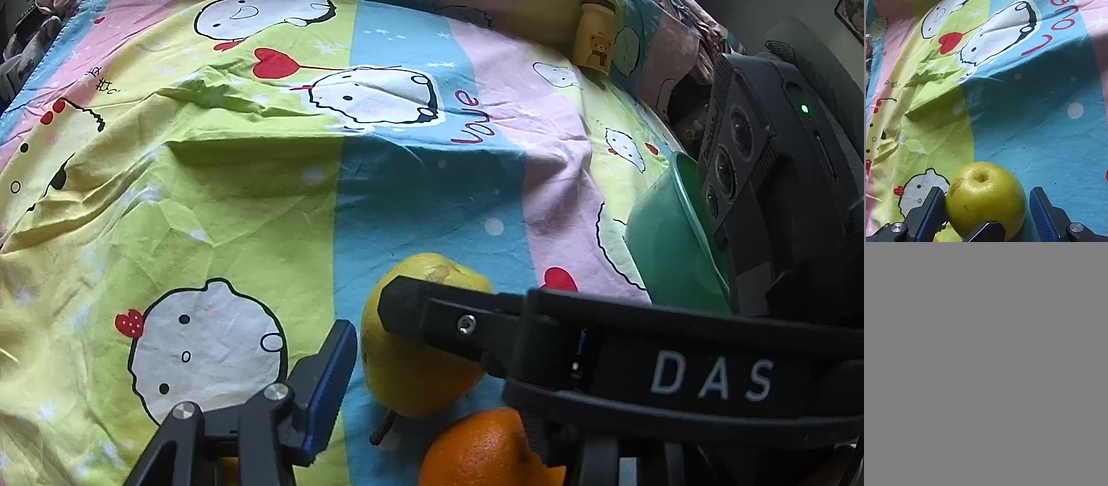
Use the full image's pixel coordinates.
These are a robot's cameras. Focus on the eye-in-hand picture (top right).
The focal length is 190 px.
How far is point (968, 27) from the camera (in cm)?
23.5
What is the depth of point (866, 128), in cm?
37.5
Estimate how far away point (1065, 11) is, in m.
0.140
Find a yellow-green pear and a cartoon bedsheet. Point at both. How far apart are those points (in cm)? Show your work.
Yellow-green pear: pixel (985, 201), depth ≈ 10.1 cm
Cartoon bedsheet: pixel (1050, 103), depth ≈ 13.4 cm
Difference across the image ≈ 7.8 cm
Depth difference = 13.4 - 10.1 = 3.3 cm
Distance = sqrt(difference across the image^2 + depth difference^2) = sqrt(7.8^2 + 3.3^2) = 8.5 cm
